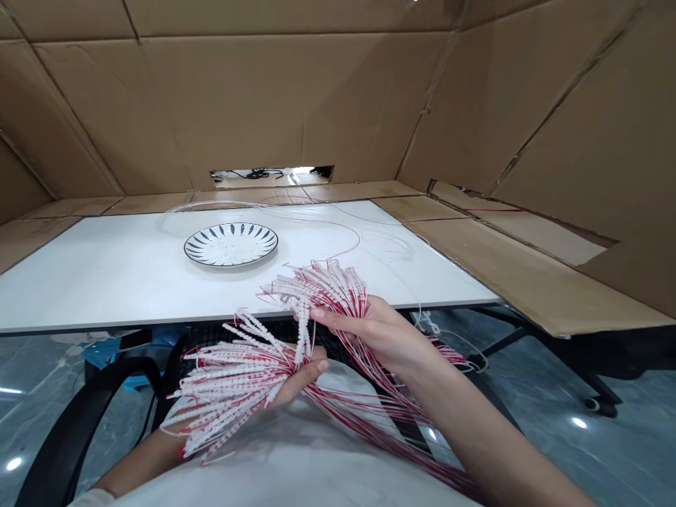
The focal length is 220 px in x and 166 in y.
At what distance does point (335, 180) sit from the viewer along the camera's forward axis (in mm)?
795

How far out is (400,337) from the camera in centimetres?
21.0

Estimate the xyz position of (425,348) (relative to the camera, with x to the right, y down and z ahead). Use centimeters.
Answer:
(6.8, 10.3, 21.2)

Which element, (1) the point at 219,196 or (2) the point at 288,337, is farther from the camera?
(1) the point at 219,196

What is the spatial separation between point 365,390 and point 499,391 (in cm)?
95.1

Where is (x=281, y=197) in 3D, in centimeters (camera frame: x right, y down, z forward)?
(-17.2, -22.9, 66.3)

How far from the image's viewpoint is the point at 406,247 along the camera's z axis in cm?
50.3

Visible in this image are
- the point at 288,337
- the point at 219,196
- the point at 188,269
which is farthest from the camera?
the point at 219,196

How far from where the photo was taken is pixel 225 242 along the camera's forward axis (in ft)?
1.375

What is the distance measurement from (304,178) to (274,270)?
2.051 feet

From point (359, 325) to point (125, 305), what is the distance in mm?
351

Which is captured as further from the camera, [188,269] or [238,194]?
[238,194]

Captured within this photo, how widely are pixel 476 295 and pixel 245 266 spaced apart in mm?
363

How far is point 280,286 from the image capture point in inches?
9.86

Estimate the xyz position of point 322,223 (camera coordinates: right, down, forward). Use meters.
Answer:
(-0.040, -0.098, 0.557)

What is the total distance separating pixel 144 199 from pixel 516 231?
96.4 centimetres

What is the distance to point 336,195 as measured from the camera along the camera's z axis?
715 millimetres

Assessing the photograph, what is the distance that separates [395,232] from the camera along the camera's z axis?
1.806 feet

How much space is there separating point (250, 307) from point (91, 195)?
0.747 meters

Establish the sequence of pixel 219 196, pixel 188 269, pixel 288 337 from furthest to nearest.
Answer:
pixel 219 196
pixel 288 337
pixel 188 269

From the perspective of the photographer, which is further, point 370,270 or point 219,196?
point 219,196

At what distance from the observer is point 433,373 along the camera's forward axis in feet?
0.682

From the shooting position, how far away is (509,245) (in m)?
0.549
